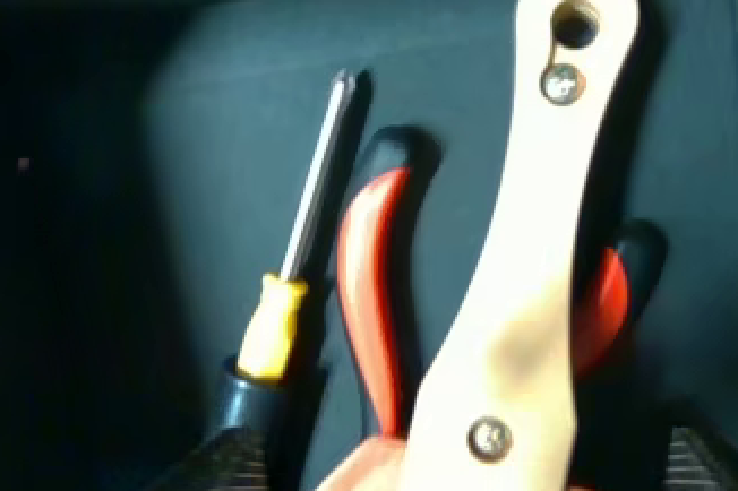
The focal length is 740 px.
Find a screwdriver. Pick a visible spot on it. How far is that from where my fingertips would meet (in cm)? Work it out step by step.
Where the fingertips would meet: pixel (460, 487), depth ≈ 9.5 cm
Screwdriver: pixel (270, 336), depth ≈ 17.6 cm
Ahead = object depth - fingertip depth = 17.6 - 9.5 = 8.1 cm
Right of the fingertips ≈ -4.6 cm
Down from the fingertips ≈ -0.7 cm
Distance = sqrt(ahead^2 + right^2 + down^2) = sqrt(8.1^2 + (-4.6)^2 + (-0.7)^2) = 9.3 cm
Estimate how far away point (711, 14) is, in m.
0.171
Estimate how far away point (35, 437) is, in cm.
17.4
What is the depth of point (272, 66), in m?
0.176
